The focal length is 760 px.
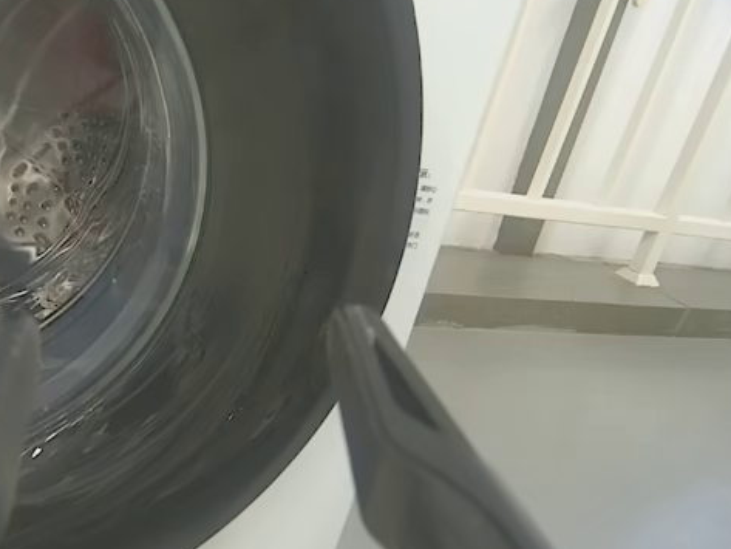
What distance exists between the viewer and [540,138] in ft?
6.149

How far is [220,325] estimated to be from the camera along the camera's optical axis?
0.385m

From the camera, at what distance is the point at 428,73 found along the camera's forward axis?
411 millimetres

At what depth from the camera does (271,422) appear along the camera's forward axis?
0.401 meters

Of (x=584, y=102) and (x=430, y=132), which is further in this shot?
(x=584, y=102)

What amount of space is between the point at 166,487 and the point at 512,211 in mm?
1485

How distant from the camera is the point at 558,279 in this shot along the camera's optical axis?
194.5 centimetres

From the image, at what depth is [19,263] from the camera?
0.387 m

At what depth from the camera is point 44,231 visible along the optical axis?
38.3 centimetres

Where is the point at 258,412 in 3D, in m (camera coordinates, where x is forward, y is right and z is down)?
(0.399, -0.055, 0.074)

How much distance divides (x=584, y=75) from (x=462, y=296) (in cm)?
57.2

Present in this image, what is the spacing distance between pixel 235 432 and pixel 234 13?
21.4 cm

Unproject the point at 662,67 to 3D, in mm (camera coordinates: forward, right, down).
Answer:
(1844, 645, -459)

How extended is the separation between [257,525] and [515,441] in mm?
878

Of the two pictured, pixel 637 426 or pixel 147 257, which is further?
pixel 637 426

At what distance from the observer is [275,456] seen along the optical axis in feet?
1.337

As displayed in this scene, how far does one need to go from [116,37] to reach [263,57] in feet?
0.231

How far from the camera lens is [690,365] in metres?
1.833

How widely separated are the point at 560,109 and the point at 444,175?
58.45 inches

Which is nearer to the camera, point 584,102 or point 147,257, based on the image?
point 147,257

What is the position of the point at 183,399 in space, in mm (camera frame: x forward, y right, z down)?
(391, -95, 68)
